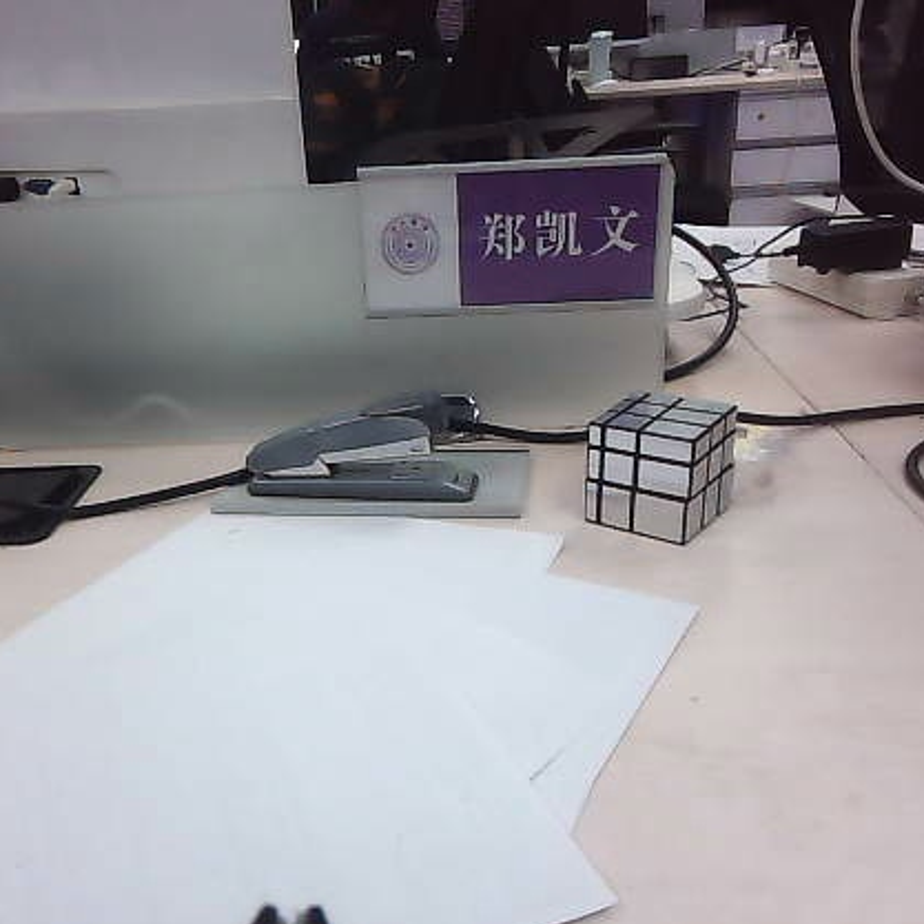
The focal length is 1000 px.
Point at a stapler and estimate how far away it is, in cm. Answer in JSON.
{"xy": [373, 453], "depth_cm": 58.0}
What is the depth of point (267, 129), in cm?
73.0
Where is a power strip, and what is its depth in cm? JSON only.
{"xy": [880, 293], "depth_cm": 84.4}
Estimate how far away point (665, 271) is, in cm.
61.9
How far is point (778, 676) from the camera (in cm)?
40.7
